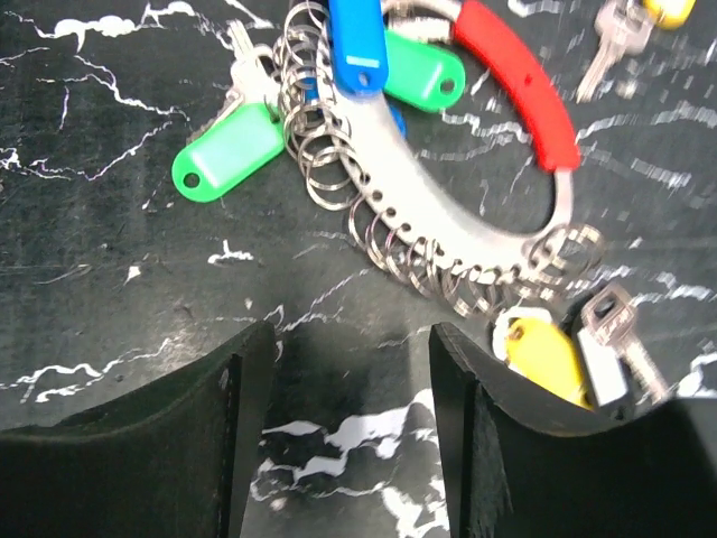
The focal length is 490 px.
Which way would you flick the blue key near (352, 66), left or right from the camera's view, to widen its gap to the green key near (243, 140)?
1) left 2) right
Answer: 2
If I poke the right side of the blue key near (352, 66), as seen in the image, does it move closer to the green key near (243, 140)?
1) yes 2) no
Answer: 1
